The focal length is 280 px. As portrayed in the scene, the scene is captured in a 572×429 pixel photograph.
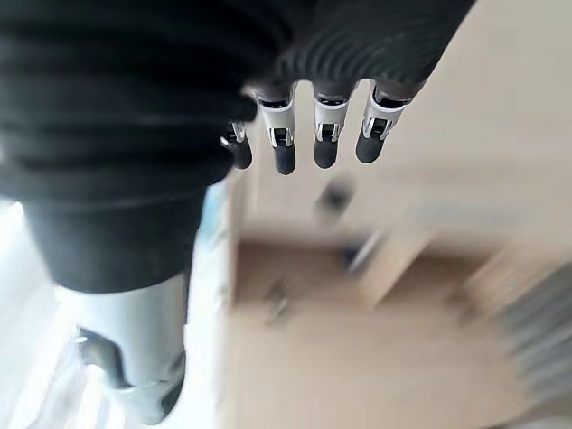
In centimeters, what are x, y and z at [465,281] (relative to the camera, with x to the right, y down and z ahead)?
(53.6, 20.1, 86.8)

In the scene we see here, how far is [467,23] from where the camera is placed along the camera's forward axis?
1.117ft

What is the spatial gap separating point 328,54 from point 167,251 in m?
0.061

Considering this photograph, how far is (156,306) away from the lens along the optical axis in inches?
2.39

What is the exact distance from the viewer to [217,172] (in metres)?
0.064

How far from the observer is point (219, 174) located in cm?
6.5

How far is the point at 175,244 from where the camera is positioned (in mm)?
60

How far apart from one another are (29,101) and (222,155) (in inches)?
1.29

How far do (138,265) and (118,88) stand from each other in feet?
0.107

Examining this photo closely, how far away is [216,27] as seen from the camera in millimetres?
47

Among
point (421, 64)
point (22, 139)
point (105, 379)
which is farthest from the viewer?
point (421, 64)

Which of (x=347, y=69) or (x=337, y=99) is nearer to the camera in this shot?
(x=347, y=69)

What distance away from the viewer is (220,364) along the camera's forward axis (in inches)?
23.09

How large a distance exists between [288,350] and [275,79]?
0.674m

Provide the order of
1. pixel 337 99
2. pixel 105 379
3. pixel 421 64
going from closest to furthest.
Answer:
pixel 105 379 < pixel 421 64 < pixel 337 99

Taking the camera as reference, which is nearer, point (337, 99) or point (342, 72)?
point (342, 72)

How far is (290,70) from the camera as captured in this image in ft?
0.255

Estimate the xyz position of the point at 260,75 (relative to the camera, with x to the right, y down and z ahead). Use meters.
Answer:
(-0.006, -0.032, 0.067)

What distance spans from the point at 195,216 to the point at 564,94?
0.536 metres

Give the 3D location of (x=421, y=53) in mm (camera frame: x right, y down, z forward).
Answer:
(36, -43, 80)

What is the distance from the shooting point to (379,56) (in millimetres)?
77

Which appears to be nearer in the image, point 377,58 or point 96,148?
point 96,148

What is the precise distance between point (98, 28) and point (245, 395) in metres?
0.670
